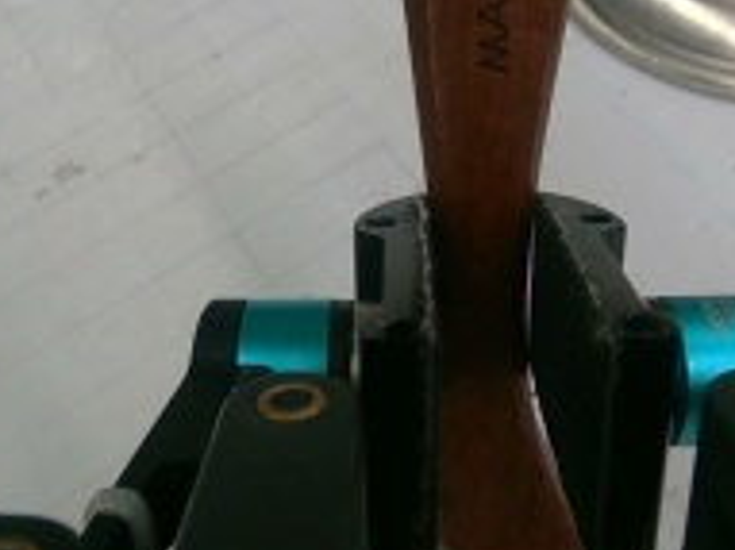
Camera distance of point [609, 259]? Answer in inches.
3.3 inches
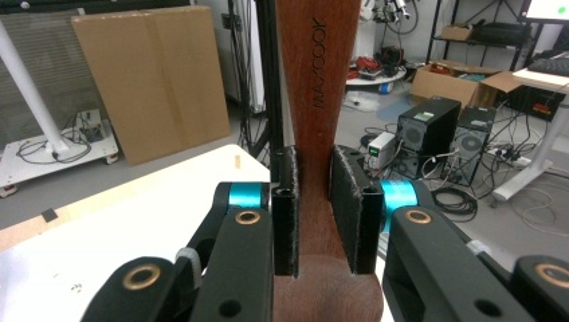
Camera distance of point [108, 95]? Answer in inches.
66.6 inches
